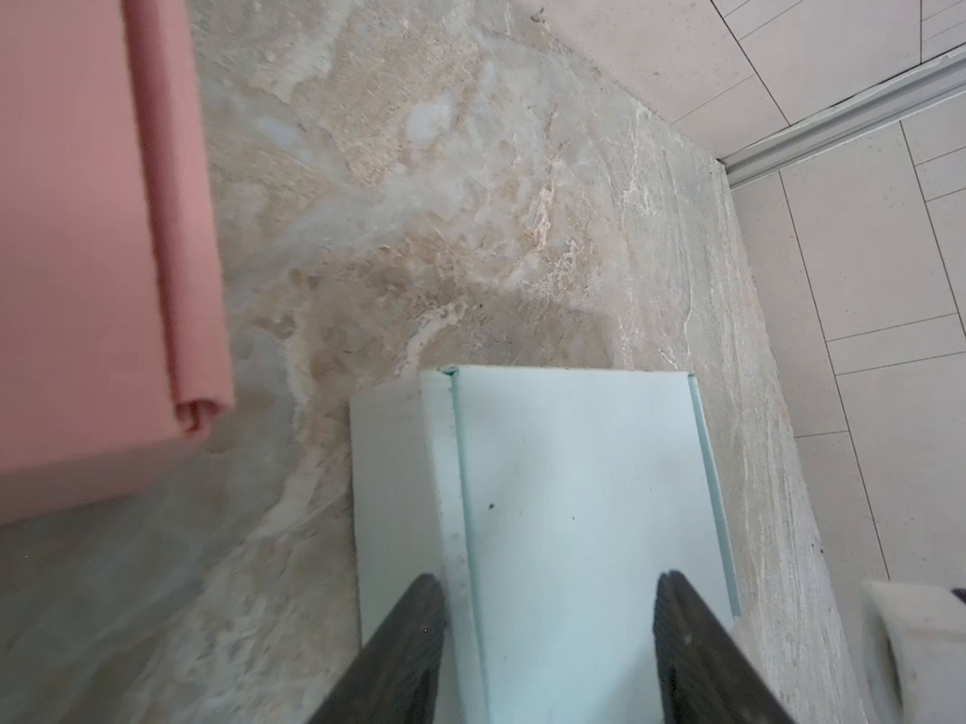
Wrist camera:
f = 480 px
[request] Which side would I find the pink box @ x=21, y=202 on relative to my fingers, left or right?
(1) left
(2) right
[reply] 1
